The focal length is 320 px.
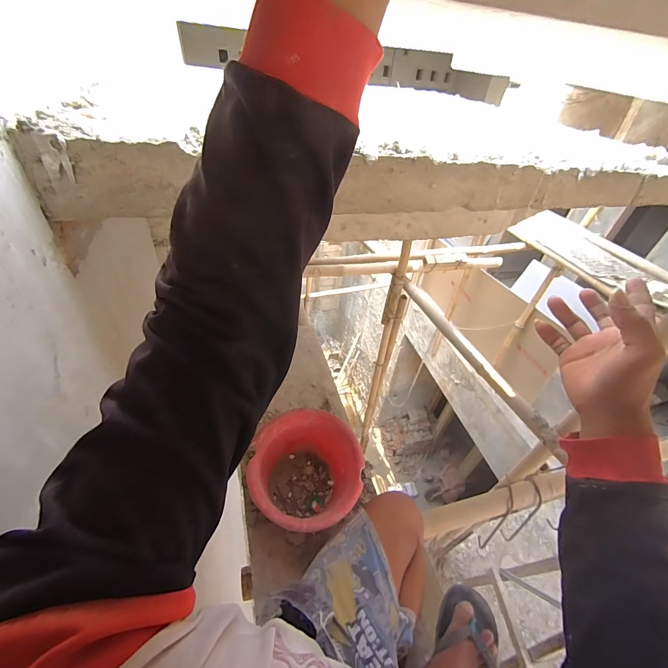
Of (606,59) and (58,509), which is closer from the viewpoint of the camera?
(58,509)

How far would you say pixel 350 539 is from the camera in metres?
0.641

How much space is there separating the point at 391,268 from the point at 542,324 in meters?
1.716

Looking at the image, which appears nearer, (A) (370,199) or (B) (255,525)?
(A) (370,199)

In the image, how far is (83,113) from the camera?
1.408 ft

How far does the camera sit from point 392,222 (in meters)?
1.109

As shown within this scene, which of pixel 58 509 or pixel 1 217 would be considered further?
pixel 1 217

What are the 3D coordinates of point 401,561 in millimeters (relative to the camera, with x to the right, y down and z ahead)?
(128, 428, 608)

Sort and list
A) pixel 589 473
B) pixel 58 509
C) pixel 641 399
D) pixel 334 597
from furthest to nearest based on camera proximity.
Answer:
pixel 334 597
pixel 589 473
pixel 641 399
pixel 58 509

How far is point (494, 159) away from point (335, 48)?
0.432 m

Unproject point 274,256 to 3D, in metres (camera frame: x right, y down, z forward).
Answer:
(-0.037, -0.048, 0.201)

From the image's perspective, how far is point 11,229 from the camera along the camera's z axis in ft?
0.974

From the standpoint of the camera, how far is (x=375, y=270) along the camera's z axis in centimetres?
198.7

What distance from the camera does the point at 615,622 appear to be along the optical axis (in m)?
0.272

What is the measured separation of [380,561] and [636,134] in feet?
5.657

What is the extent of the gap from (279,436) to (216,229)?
687 mm

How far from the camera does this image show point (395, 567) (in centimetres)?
59.9

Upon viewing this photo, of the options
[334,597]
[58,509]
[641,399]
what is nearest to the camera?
[58,509]

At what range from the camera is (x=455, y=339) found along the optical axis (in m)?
1.735

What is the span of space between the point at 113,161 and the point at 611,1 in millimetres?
512

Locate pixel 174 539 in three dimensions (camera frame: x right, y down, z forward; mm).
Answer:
(-83, 107, 169)

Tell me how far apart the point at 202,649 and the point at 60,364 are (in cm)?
32.2

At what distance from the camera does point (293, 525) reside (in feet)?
2.048
